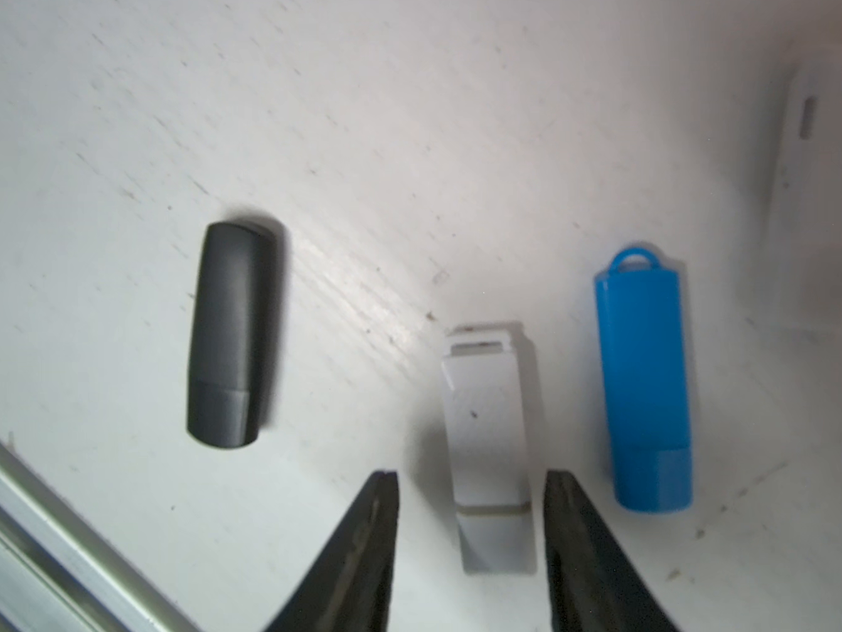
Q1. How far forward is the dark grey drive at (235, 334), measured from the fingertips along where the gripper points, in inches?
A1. roughly 0.7 in

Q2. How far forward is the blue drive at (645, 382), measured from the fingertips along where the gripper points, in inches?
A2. roughly 0.3 in

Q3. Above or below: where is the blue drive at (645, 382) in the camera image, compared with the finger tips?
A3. above

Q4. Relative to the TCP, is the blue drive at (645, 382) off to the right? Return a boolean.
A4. true

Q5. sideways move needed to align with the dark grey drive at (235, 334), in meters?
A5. left by 0.053 m

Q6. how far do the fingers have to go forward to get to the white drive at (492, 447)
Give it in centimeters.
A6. roughly 0.6 cm

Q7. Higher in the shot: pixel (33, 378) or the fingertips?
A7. pixel (33, 378)

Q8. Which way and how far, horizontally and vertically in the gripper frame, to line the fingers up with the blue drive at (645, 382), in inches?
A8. right by 1.5 in / up by 1.0 in

